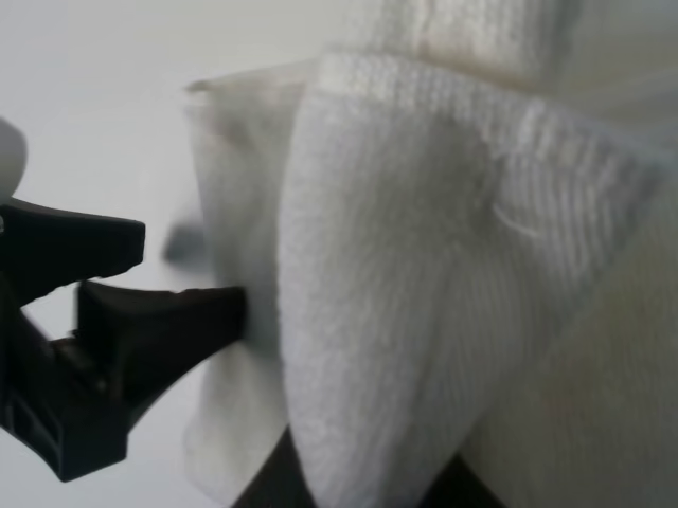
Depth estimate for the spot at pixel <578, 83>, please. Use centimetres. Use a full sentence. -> Measured from the camera, the spot at pixel <578, 83> is 16.9 centimeters away.
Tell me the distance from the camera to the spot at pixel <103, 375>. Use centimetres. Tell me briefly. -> The depth of the spot at pixel <103, 375> is 18.9 centimeters.
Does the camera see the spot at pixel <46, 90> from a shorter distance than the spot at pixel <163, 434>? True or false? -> False
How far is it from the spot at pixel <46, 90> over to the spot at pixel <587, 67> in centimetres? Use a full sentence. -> The spot at pixel <587, 67> lies at a distance from the spot at pixel <46, 90> of about 27.9 centimeters.
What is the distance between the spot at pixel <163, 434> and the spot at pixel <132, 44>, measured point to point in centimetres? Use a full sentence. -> A straight line from the spot at pixel <163, 434> to the spot at pixel <132, 44> would be 17.7 centimeters long.
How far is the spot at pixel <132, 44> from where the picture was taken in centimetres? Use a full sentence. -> Judging by eye, the spot at pixel <132, 44> is 29.9 centimeters from the camera.
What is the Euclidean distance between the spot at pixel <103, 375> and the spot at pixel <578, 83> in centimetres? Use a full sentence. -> Between the spot at pixel <103, 375> and the spot at pixel <578, 83>, the distance is 15.5 centimeters.
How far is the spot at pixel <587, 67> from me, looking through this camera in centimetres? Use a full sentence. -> In camera coordinates, the spot at pixel <587, 67> has a depth of 16.8 centimeters.
